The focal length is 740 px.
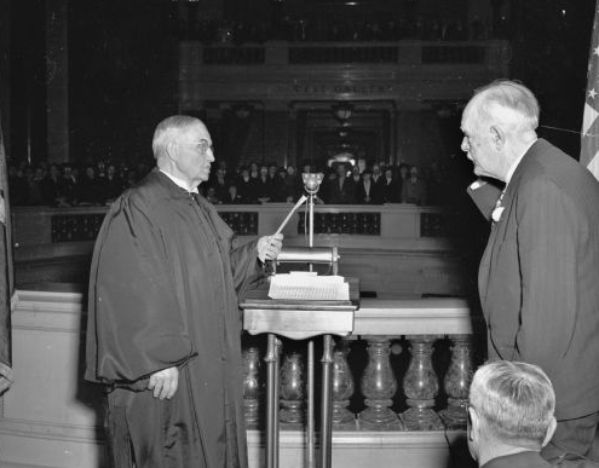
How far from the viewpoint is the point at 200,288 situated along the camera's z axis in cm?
339

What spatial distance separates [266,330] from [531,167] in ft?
4.52

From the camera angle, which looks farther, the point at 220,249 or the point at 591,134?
the point at 591,134

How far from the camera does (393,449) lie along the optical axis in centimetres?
439

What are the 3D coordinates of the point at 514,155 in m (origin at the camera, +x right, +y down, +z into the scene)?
(0.78, -0.29, 2.67)

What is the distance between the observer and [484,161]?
2724 millimetres

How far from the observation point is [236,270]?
142 inches

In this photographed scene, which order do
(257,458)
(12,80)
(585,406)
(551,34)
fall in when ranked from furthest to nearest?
(551,34)
(12,80)
(257,458)
(585,406)

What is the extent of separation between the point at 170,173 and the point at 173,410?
109cm

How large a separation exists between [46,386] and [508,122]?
332 cm

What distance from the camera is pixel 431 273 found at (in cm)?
1684

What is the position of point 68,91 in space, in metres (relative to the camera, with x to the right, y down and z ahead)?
(-6.29, -3.89, 20.01)

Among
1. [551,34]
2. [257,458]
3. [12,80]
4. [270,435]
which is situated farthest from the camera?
[551,34]

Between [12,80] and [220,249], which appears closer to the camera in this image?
[220,249]

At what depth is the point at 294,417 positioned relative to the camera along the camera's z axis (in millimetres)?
4464

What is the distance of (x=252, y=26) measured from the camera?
23588 millimetres

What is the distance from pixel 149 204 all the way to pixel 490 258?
1.53 metres

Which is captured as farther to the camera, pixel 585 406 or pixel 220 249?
pixel 220 249

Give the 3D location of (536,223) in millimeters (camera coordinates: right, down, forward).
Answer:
(782, -36, 2435)

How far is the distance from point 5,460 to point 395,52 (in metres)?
20.3

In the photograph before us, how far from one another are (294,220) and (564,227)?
14.7 meters

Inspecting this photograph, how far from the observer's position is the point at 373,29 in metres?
23.2

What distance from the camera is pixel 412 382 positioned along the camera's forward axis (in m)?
4.45
